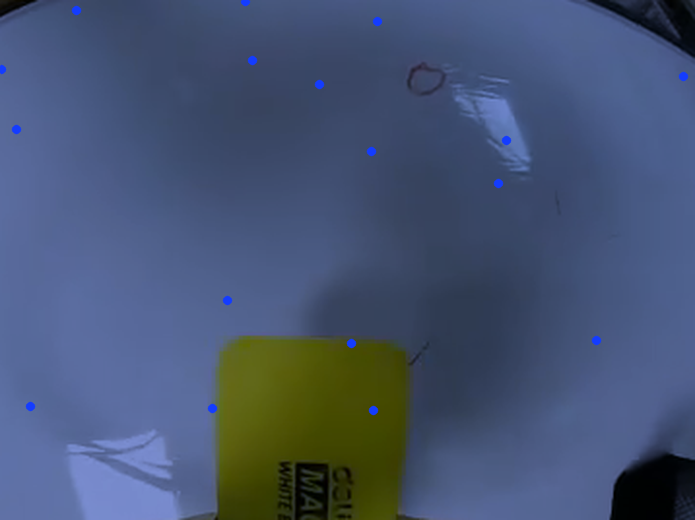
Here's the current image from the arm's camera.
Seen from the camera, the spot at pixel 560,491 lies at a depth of 18 cm.
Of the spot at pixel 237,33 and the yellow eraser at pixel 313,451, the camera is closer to the yellow eraser at pixel 313,451.
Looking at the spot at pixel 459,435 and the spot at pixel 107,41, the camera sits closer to the spot at pixel 459,435.
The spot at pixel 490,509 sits 18 cm from the camera.
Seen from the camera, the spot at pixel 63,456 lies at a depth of 15 cm.
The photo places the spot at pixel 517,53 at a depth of 26 cm.
